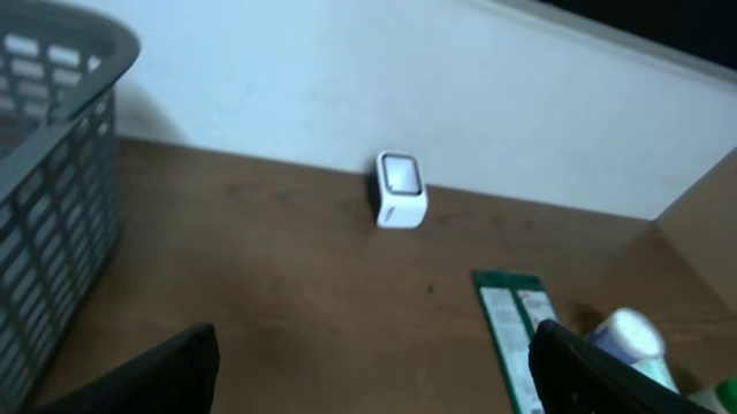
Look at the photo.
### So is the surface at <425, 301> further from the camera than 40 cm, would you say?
yep

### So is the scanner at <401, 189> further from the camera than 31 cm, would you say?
yep

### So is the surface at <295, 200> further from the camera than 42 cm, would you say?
yep

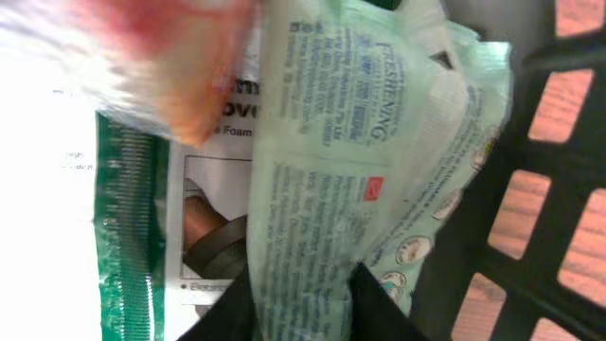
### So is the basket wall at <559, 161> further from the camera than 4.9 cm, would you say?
yep

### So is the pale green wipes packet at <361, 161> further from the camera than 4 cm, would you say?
yep

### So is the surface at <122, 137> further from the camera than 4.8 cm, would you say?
yep

